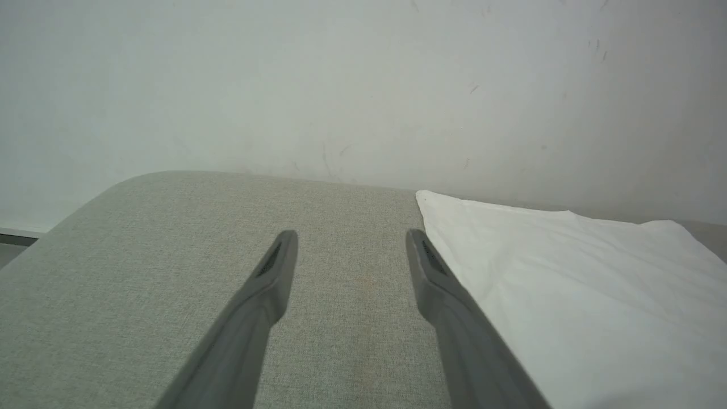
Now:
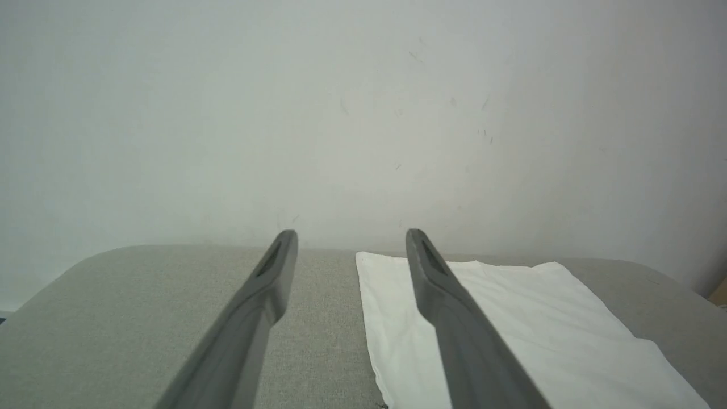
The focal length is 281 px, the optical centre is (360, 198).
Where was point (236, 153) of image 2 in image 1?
[278, 68]
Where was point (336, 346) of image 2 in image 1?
[401, 298]
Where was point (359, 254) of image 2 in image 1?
[420, 193]
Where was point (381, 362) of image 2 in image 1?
hidden
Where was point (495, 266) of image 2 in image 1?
[592, 219]
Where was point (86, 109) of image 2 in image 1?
[113, 15]
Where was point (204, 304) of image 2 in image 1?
[242, 234]
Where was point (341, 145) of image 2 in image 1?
[403, 59]
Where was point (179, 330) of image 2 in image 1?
[213, 261]
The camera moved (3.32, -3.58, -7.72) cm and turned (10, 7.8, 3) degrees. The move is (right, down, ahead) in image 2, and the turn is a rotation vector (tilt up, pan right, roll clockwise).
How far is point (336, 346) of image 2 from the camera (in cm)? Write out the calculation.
In image 1: (401, 298)
Lens distortion: small
With the camera's turn undone = (401, 298) rotated by (-10, -7.8, -3) degrees = (371, 354)
Disparity in x = 371 − 336 = 35 px
Pixels from centre = 371 − 360 = 11 px
Depth = (focal length × move right − pixels from centre × move ahead) / disparity = (281 × 3.32 − 11 × (-7.72)) / 35 = (932.92 − (-84.92)) / 35 = 1017.84 / 35 = 29.1 cm
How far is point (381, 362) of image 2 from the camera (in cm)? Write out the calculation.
In image 1: hidden, so can't triangulate
Depth ≈ 27.5 cm
